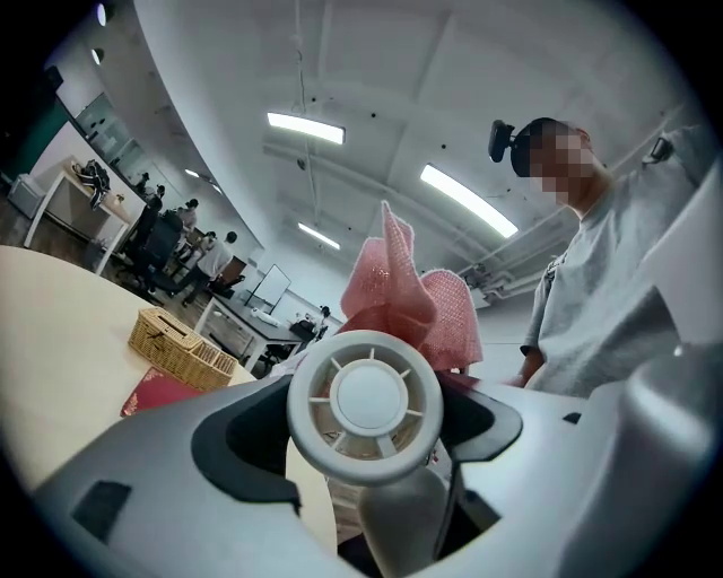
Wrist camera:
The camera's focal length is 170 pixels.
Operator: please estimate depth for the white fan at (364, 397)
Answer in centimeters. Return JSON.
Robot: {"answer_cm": 8.5}
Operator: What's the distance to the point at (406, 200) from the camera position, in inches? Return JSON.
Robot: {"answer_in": 104.2}
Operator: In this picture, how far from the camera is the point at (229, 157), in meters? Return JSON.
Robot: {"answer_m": 2.250}
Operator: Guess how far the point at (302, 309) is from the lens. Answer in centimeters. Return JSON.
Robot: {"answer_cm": 476.4}
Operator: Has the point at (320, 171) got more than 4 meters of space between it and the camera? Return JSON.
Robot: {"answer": false}
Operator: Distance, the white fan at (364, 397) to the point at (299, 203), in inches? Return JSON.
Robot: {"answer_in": 195.2}
